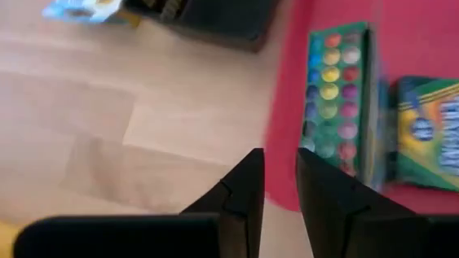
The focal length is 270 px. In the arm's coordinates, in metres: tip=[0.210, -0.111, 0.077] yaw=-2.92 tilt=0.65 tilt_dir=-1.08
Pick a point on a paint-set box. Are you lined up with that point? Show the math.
Paint-set box: pixel (334, 91)
Where the gripper would land if lowered straight down: (296, 170)
Offset right in the image ≈ 0.022 m
Offset up in the image ≈ 0.031 m
Image right, in the arm's axes = (cos(yaw), sin(yaw)) = (cos(-2.92), sin(-2.92)) = (-0.976, -0.220)
Image up, in the arm's axes = (-sin(yaw), cos(yaw)) = (0.220, -0.976)
Move = offset right · image right + offset up · image up = 0.022 · (-0.976, -0.220) + 0.031 · (0.220, -0.976) = (-0.015, -0.035) m
New position = tip + move = (0.210, -0.111) + (-0.015, -0.035) = (0.195, -0.146) m
Distance to move = √((-0.015)² + (-0.035)²) = 0.038 m
Lined up (within 0.02 m)? 0.038 ≥ 0.02, so no
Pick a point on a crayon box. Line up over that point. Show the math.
Crayon box: pixel (455, 137)
Where the gripper would land if lowered straight down: (296, 170)
Offset right in the image ≈ 0.094 m
Offset up in the image ≈ 0.018 m
Image right, in the arm's axes = (cos(yaw), sin(yaw)) = (cos(-2.92), sin(-2.92)) = (-0.976, -0.220)
Image up, in the arm's axes = (-sin(yaw), cos(yaw)) = (0.220, -0.976)
Move = offset right · image right + offset up · image up = 0.094 · (-0.976, -0.220) + 0.018 · (0.220, -0.976) = (-0.088, -0.038) m
New position = tip + move = (0.210, -0.111) + (-0.088, -0.038) = (0.122, -0.149) m
Distance to move = √((-0.088)² + (-0.038)²) = 0.096 m
Lined up before the move (within 0.02 m)? 0.096 ≥ 0.02, so no
